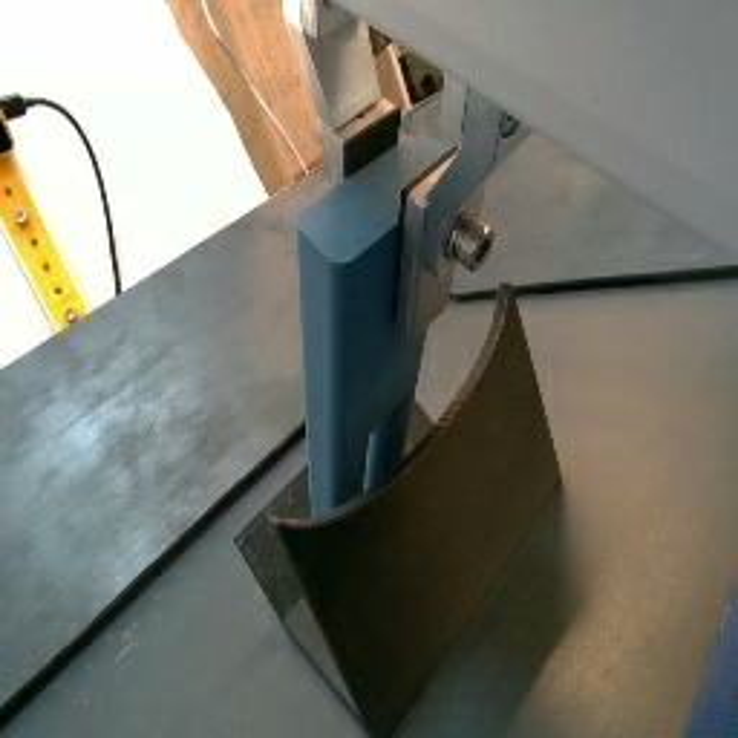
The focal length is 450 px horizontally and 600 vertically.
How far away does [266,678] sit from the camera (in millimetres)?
204

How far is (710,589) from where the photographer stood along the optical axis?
0.14 meters

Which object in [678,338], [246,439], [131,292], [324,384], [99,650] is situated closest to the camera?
[324,384]

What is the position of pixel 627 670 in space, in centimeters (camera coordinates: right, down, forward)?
(8.1, 6.8, 13.7)

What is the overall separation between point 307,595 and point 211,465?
241mm

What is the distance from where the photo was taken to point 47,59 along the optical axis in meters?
0.48

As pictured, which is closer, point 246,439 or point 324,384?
point 324,384

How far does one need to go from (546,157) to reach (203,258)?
0.33m

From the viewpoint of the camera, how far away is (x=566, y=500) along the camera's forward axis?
19.7 cm

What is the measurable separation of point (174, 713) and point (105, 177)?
453mm

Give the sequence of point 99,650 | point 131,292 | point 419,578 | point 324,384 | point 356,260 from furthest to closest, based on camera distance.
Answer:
point 131,292
point 99,650
point 419,578
point 324,384
point 356,260

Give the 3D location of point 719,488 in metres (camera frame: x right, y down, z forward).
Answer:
(0.133, 0.032, 0.166)

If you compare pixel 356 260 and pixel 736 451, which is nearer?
pixel 356 260

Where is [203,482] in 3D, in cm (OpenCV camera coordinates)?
(-12.3, 6.5, 35.2)

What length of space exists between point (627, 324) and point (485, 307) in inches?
5.60

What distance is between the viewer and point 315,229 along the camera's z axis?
0.12 meters

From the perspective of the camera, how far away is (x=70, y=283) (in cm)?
45.5

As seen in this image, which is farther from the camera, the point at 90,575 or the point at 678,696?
the point at 90,575

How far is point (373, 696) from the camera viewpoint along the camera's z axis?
0.500 feet

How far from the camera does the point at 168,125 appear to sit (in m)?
0.53

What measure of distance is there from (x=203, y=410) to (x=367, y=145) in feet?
0.97

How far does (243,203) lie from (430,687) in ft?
1.68

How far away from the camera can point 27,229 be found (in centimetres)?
43.8
